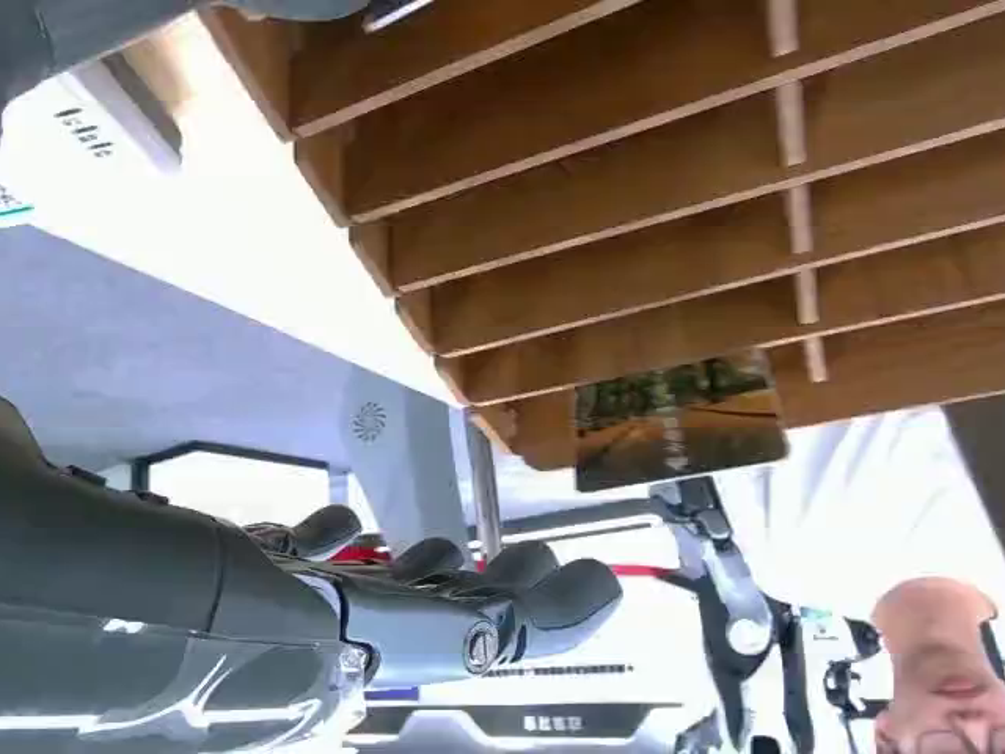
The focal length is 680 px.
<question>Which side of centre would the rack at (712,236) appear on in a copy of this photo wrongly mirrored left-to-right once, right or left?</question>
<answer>left</answer>
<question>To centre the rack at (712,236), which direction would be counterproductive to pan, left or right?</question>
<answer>left</answer>
